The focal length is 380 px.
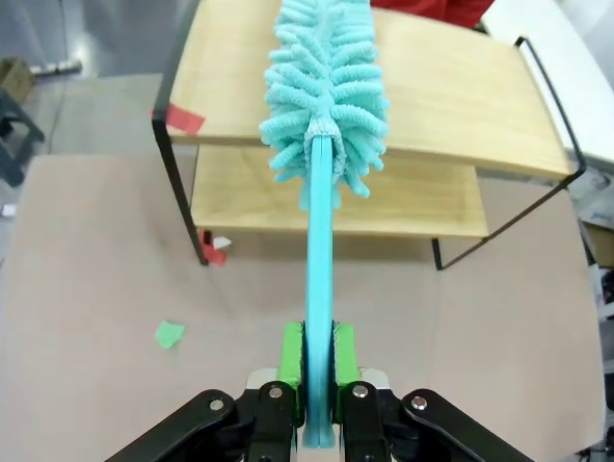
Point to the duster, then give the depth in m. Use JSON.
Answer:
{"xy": [326, 87], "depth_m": 0.167}

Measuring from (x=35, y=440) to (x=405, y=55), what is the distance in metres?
0.741

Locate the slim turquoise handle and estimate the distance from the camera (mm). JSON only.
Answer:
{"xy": [320, 274], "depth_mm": 147}

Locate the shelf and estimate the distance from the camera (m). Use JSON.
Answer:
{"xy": [452, 102], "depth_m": 0.328}

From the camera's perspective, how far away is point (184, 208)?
15.33 inches

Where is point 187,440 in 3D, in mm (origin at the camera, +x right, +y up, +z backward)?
(-31, -53, -82)

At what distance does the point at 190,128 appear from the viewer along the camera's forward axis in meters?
0.277

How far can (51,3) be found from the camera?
2024mm

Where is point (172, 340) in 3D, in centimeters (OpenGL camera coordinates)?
(-20.1, -16.3, -52.6)

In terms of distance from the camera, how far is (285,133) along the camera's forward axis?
17.5 cm

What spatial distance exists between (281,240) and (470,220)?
29.6 cm

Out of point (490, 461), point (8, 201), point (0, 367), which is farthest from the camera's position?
point (8, 201)

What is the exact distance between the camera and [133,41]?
1.927 m

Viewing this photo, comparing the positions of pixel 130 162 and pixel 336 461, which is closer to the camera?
pixel 336 461

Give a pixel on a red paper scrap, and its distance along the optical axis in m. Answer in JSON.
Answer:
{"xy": [186, 118], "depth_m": 0.280}

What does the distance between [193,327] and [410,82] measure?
0.443 m

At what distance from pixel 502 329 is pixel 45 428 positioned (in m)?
0.799

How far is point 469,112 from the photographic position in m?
0.327

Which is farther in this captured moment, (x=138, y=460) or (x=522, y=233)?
(x=522, y=233)

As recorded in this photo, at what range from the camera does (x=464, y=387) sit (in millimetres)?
559

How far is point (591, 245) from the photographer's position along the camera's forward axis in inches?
68.16
